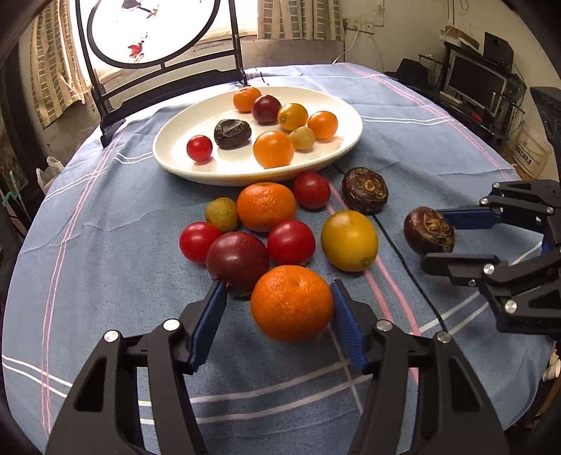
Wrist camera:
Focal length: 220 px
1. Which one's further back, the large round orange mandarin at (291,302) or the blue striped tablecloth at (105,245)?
blue striped tablecloth
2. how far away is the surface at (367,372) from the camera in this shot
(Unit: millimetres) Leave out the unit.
60
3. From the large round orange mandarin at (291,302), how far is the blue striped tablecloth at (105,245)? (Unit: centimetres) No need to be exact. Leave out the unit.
19
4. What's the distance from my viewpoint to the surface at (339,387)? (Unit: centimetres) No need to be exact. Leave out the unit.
9
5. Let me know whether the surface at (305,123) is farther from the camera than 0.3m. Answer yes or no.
No
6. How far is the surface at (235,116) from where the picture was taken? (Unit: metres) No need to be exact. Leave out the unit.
0.29
